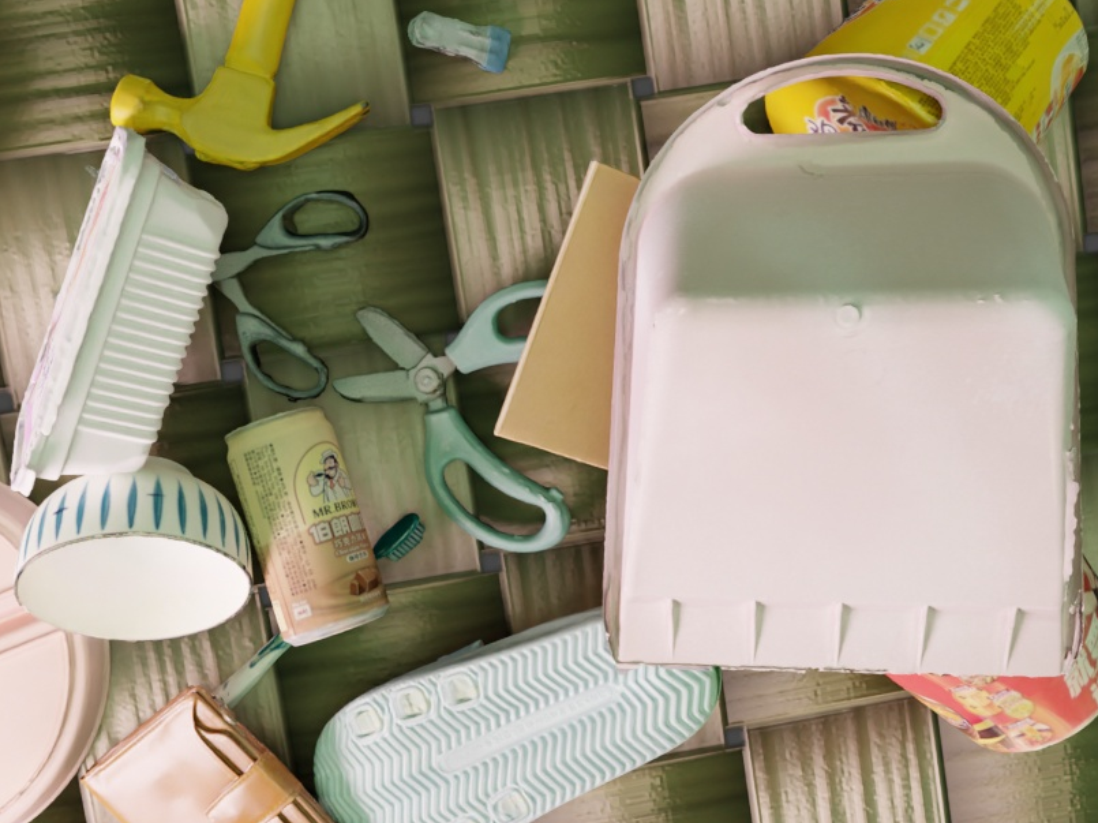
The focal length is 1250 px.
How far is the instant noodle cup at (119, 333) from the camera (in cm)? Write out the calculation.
Edges: (142, 137), (23, 494)
True size ≈ 18.6 cm
Size in the image = √((142 - 23)² + (494 - 137)²) = 376 px
Depth = focal length · true size / size in the image = 1250 · 18.6 / 376 = 61.8 cm
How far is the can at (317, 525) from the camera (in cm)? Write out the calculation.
Edges: (273, 415), (338, 634)
True size ≈ 12.1 cm
Size in the image = √((338 - 273)² + (634 - 415)²) = 228 px
Depth = focal length · true size / size in the image = 1250 · 12.1 / 228 = 66.3 cm
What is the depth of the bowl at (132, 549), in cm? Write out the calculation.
Edges: (19, 549), (250, 549)
True size ≈ 12.0 cm
Size in the image = 250 - 19 = 231 px
Depth = focal length · true size / size in the image = 1250 · 12.0 / 231 = 64.9 cm
